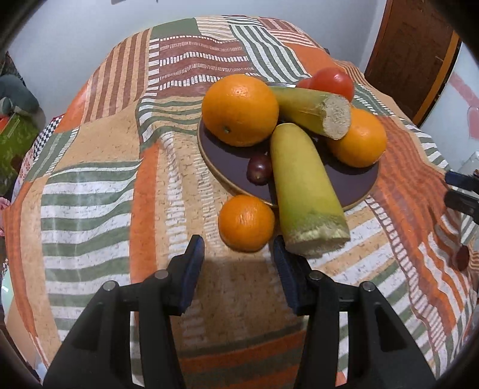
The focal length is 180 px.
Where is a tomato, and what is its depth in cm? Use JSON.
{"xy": [332, 81], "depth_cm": 12.7}
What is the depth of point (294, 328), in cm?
8.7
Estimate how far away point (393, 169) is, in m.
0.152
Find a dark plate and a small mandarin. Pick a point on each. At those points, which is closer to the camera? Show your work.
Dark plate: pixel (227, 162), depth ~ 15.0 cm
Small mandarin: pixel (246, 223), depth ~ 10.2 cm
Comparison: 10.2 < 15.0
Answer: small mandarin
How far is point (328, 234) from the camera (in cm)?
7.4
